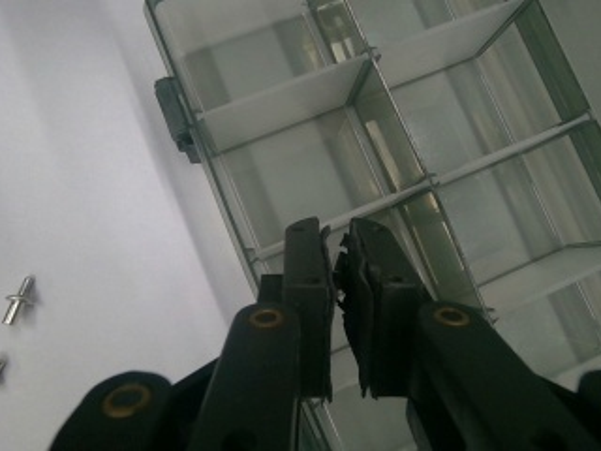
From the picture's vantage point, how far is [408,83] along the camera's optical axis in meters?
0.183

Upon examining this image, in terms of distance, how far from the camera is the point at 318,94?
0.504 ft

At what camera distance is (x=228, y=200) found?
17.3 cm

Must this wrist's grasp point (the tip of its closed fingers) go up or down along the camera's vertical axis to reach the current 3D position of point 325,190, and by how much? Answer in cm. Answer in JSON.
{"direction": "up", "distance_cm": 2.1}

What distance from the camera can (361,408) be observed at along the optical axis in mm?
168

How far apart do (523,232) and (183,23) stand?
0.176m

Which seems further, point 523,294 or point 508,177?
point 508,177

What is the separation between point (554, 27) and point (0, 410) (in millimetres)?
291

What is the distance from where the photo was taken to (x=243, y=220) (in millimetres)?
172

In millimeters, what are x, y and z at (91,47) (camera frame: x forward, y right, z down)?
(175, -91, -77)

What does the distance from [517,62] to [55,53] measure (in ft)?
0.674

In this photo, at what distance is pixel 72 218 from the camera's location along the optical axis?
0.551ft

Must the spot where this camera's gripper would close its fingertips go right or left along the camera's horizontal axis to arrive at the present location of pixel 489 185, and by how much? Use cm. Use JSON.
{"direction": "right", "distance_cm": 7.5}

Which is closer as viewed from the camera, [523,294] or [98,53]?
[523,294]

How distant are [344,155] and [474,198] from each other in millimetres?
60

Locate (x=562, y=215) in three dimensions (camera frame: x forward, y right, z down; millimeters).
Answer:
(182, 117, -5)

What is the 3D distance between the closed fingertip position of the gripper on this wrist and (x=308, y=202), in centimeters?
6.5

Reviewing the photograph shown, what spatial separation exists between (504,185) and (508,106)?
37 millimetres

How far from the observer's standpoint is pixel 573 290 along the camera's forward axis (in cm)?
17.9

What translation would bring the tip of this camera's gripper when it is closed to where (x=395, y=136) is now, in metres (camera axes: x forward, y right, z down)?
(0.034, 0.025, -0.039)

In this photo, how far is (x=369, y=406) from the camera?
0.168 metres

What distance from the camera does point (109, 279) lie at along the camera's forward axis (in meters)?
0.167

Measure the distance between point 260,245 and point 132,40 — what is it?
0.346ft

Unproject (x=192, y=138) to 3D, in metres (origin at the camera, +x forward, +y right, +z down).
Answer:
(0.133, -0.035, -0.029)

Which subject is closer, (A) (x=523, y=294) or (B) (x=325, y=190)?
(A) (x=523, y=294)
